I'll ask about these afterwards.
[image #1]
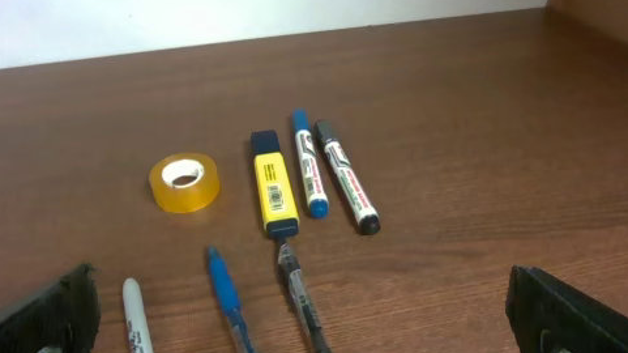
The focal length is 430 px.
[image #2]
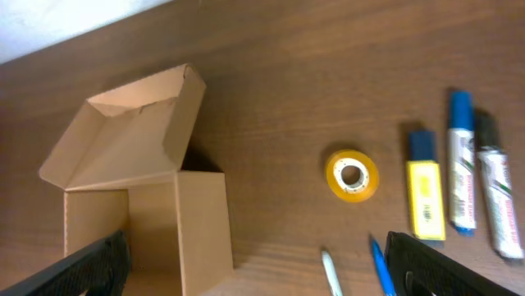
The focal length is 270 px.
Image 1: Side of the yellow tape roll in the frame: left.
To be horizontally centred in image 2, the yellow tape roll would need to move left.
